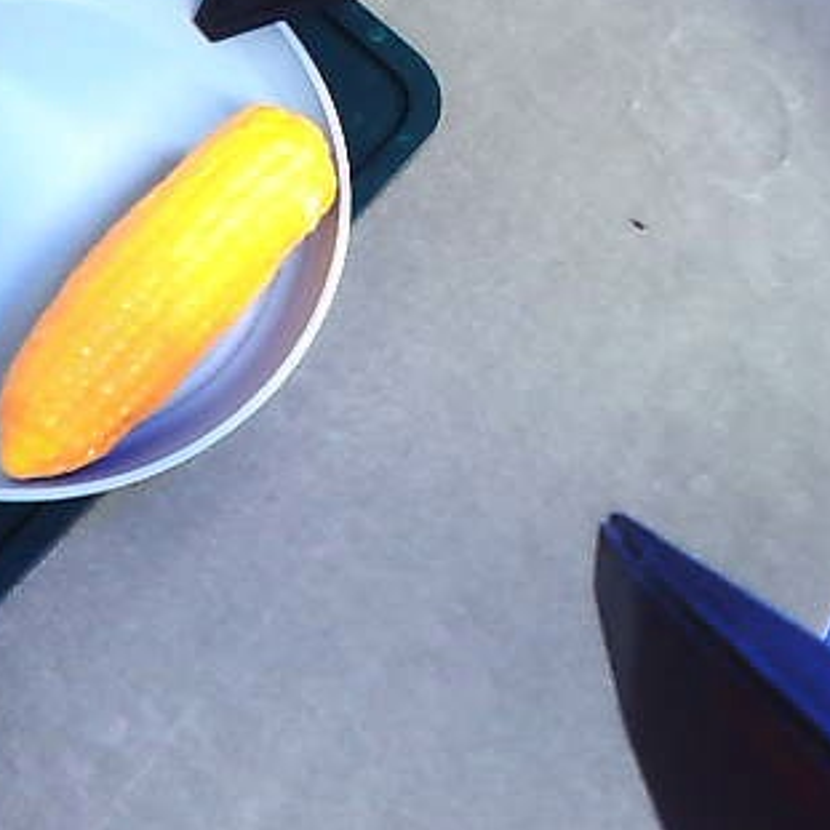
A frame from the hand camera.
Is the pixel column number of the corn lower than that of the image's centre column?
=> Yes
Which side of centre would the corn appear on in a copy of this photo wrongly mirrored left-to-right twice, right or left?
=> Left
